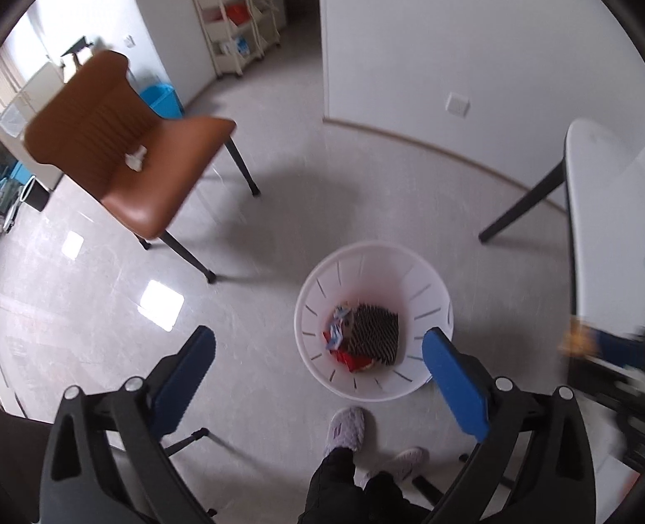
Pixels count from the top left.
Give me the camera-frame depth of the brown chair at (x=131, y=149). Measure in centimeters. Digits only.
66.9

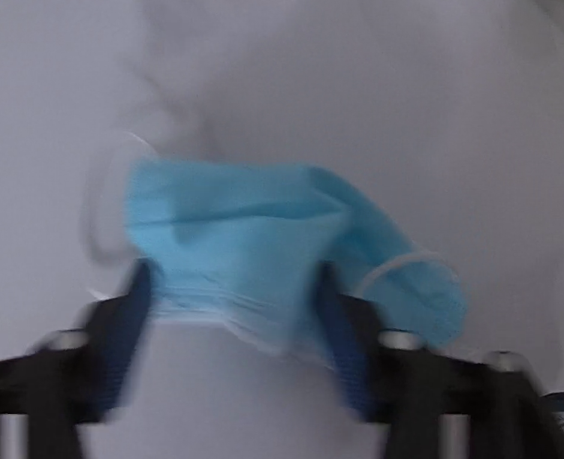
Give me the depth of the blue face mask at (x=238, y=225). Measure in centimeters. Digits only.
10.8

